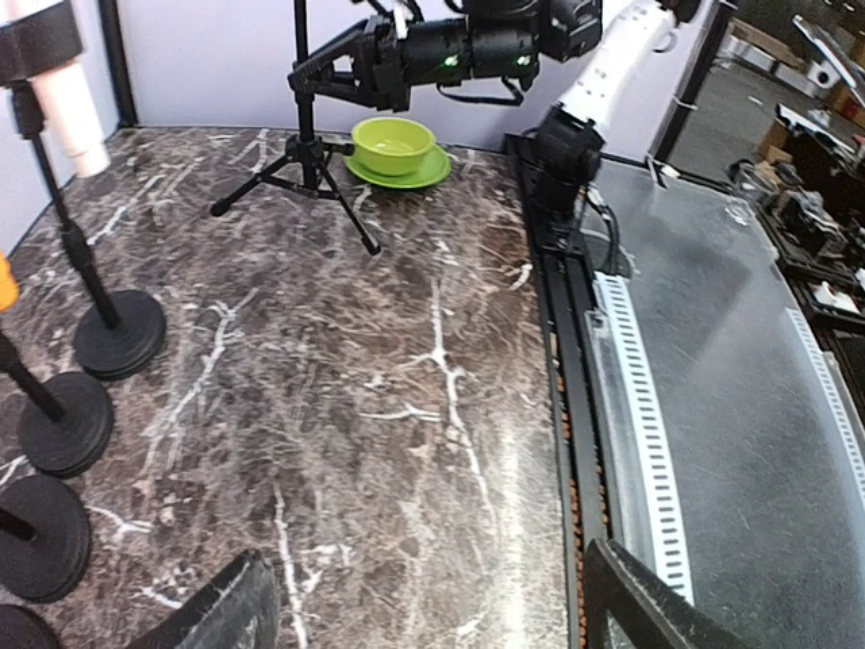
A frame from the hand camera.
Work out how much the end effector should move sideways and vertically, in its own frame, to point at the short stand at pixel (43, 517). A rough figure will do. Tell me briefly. The gripper should go 318 mm left and 169 mm down.
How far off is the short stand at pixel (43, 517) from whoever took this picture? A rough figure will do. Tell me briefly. Around 275 mm.
